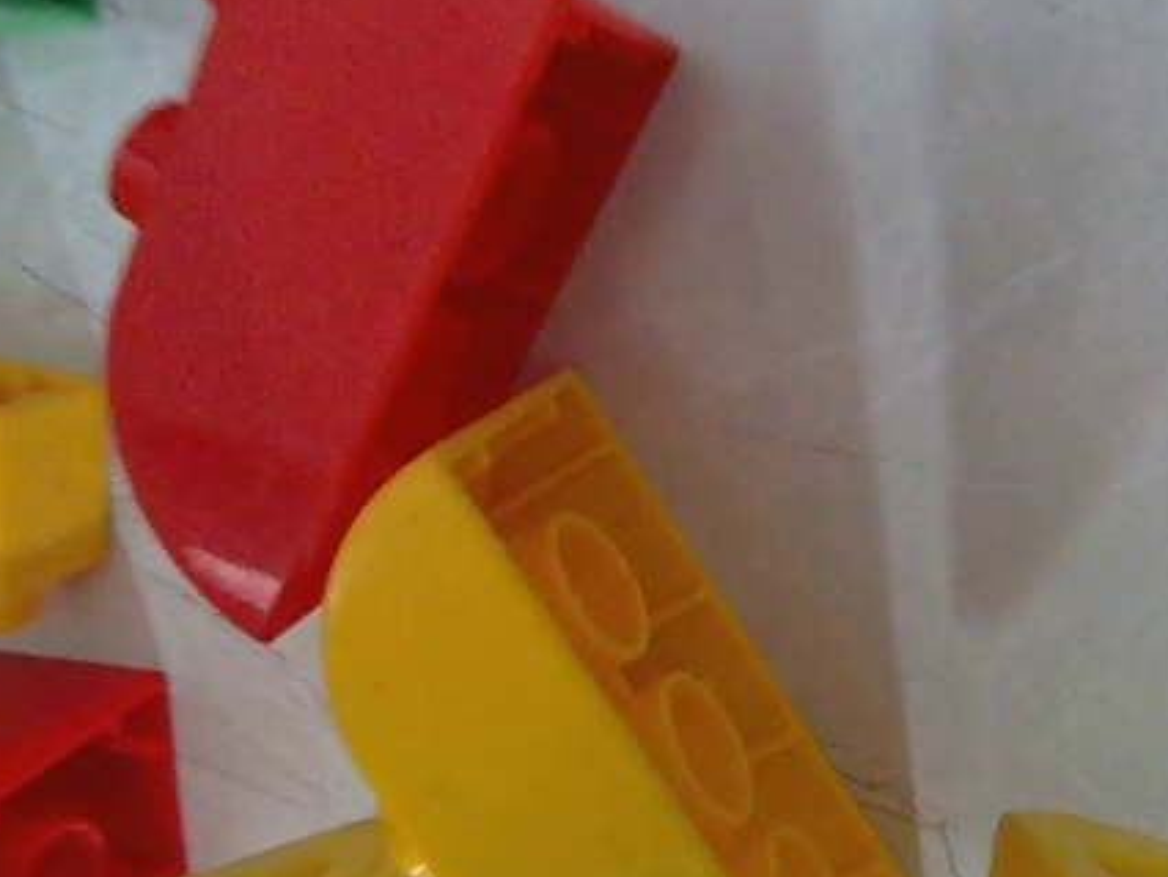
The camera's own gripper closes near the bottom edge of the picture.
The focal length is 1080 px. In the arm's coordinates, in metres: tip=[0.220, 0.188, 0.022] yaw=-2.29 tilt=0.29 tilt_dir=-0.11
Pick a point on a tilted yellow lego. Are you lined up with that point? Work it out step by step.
Tilted yellow lego: pixel (551, 738)
Where the gripper would land: (708, 872)
Error right in the picture ≈ -0.006 m
Error up in the picture ≈ 0.022 m
Picture right, in the arm's axes = (cos(yaw), sin(yaw)) = (cos(-2.29), sin(-2.29)) = (-0.659, -0.752)
Picture up, in the arm's axes = (-sin(yaw), cos(yaw)) = (0.752, -0.659)
Move = error right × picture right + error up × picture up = -0.006 × (-0.659, -0.752) + 0.022 × (0.752, -0.659) = (0.020, -0.010) m
Goal = tip + move = (0.220, 0.188) + (0.020, -0.010) = (0.240, 0.178) m
Length of the move = √(0.020² + (-0.010)²) = 0.022 m
Lined up (within 0.02 m)? 0.022 ≥ 0.02, so no
